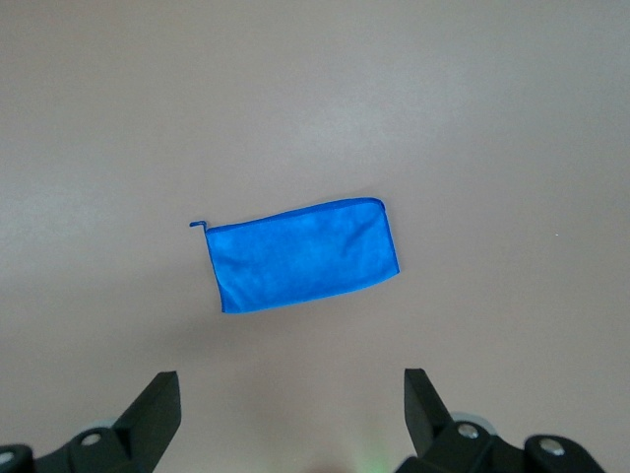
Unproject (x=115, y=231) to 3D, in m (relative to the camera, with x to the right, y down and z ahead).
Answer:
(-0.329, -0.011, 0.617)

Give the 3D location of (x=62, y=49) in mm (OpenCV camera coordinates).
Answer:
(-390, -288, 577)

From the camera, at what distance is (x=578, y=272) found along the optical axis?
621mm

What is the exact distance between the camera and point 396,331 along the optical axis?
25.12 inches

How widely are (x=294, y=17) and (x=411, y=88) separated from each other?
0.206 meters

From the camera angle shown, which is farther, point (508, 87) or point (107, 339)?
point (107, 339)

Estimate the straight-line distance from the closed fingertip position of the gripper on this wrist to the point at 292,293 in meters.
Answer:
0.467

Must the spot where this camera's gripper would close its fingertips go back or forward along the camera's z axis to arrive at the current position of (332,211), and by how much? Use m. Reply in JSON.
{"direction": "forward", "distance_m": 0.442}

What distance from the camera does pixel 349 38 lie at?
57.1cm

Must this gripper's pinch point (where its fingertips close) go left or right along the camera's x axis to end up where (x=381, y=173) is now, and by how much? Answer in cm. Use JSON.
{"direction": "right", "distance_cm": 11.2}

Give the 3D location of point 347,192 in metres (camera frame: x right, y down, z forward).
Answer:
(0.048, -0.072, 0.606)

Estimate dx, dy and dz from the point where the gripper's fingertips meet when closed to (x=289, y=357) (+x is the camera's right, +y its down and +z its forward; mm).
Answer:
(-36, 143, 483)

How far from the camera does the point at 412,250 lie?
0.618m

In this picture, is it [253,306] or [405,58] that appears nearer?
[405,58]

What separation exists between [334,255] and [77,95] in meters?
0.473

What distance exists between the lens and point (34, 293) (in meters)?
0.632

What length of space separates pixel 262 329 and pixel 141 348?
0.691 feet

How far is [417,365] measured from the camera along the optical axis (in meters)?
0.646

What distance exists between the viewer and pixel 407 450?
671mm

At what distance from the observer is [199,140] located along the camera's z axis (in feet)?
1.953

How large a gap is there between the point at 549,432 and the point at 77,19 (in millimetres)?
1027

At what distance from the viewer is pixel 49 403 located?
2.168ft

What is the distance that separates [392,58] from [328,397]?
1.843 ft

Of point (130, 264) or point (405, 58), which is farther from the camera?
point (130, 264)

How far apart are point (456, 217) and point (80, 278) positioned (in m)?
0.625
